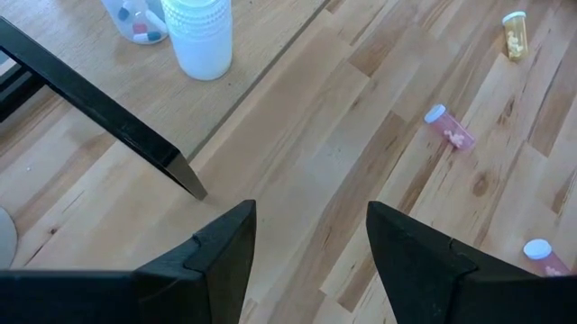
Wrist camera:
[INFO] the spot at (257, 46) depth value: 195mm.
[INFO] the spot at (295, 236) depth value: 322mm.
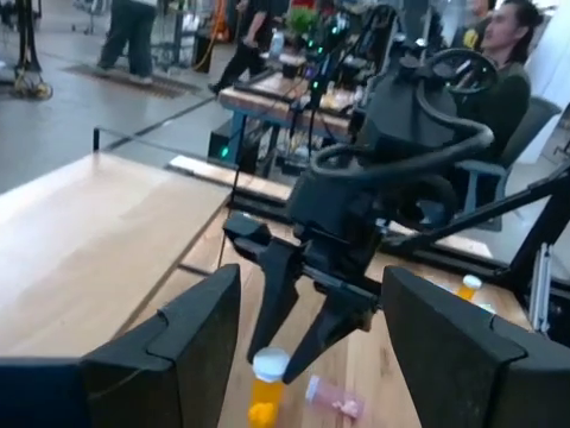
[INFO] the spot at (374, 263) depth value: 716mm.
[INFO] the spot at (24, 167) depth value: 2469mm.
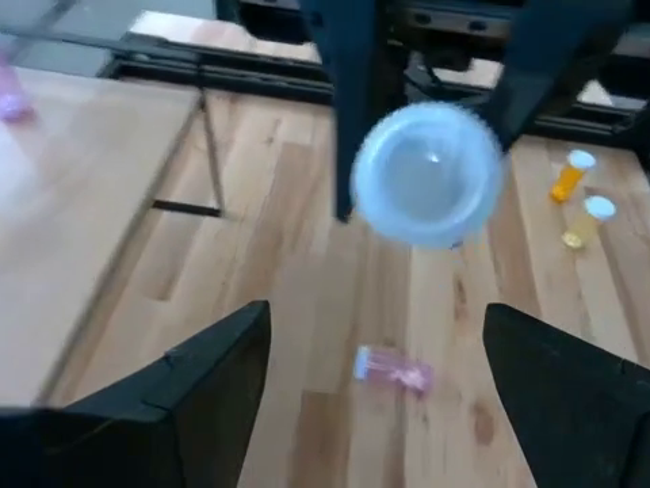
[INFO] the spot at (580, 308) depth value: 430mm.
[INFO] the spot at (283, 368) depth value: 379mm.
